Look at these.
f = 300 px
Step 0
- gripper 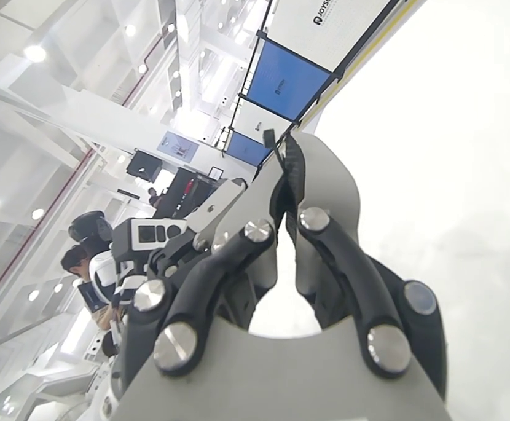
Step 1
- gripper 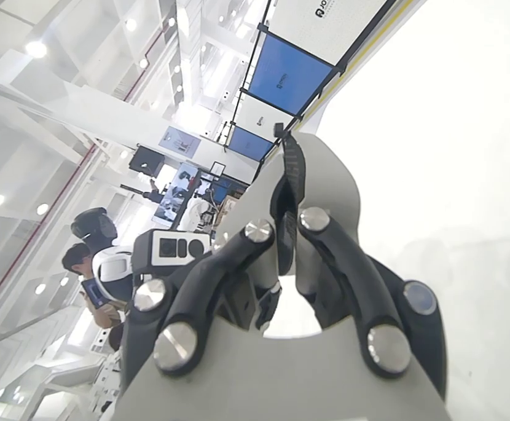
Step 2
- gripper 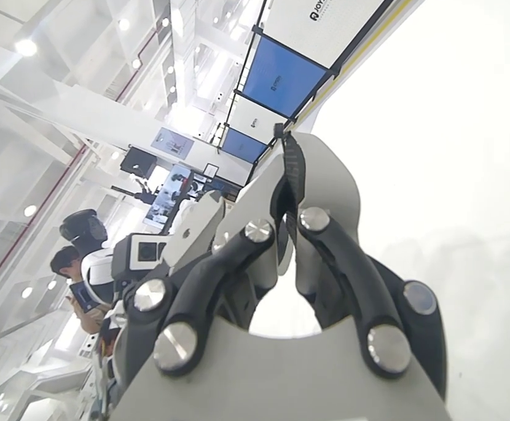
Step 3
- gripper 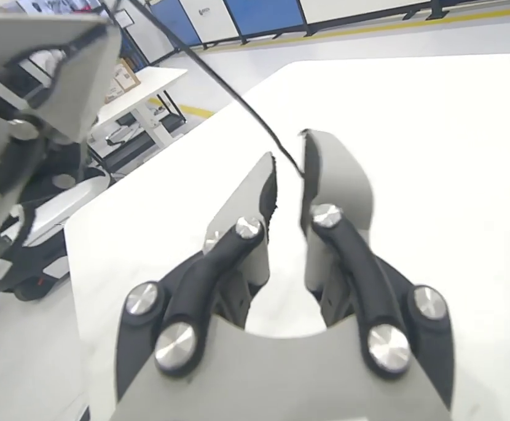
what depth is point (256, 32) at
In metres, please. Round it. 3.3 m.
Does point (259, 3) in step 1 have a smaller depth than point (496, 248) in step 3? No.
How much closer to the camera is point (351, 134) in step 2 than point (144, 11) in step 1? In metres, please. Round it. 5.6 m.
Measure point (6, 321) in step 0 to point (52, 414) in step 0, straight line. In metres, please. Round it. 2.2 m.
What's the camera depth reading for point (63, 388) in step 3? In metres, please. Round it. 1.2 m.
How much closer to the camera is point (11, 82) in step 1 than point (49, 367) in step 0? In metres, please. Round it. 2.9 m.
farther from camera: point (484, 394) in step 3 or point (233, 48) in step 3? Point (233, 48) in step 3.
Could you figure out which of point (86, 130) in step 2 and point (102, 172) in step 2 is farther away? Point (102, 172) in step 2.
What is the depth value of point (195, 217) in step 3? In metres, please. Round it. 0.4 m.
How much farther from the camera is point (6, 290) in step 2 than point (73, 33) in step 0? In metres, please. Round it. 1.7 m.
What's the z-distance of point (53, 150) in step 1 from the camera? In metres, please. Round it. 6.5 m.
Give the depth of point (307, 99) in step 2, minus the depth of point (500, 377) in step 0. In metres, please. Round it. 3.3 m.
